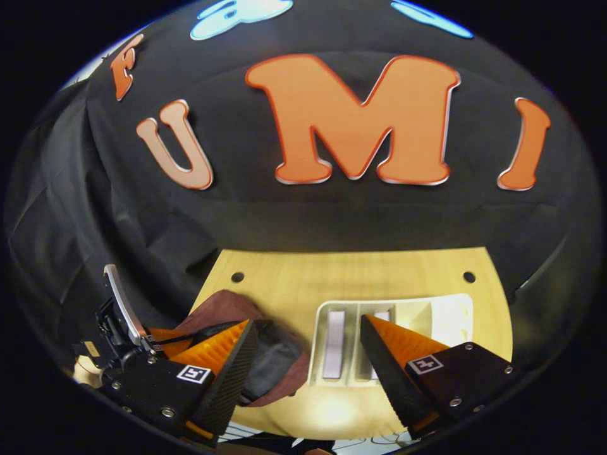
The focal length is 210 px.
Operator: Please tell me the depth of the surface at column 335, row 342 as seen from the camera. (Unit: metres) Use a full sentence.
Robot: The surface at column 335, row 342 is at a depth of 0.289 m.
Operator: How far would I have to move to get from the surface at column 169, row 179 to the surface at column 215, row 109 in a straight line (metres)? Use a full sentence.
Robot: distance from the surface at column 169, row 179 to the surface at column 215, row 109 is roughly 0.297 m
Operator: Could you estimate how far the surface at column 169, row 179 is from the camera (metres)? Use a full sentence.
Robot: Looking through the camera, the surface at column 169, row 179 is about 0.483 m away.
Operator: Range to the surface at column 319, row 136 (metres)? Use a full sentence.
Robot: From the lens, the surface at column 319, row 136 is about 0.338 m away.
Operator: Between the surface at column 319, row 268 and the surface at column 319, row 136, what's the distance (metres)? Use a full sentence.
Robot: The distance separating the surface at column 319, row 268 and the surface at column 319, row 136 is roughly 0.501 m.
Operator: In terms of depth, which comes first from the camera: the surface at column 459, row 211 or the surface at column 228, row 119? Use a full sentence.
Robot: The nearer to the camera, of the surface at column 459, row 211 and the surface at column 228, row 119, is the surface at column 228, row 119.
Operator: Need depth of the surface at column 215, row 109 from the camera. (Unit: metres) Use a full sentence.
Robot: The distance between the lens and the surface at column 215, row 109 is 0.306 m.
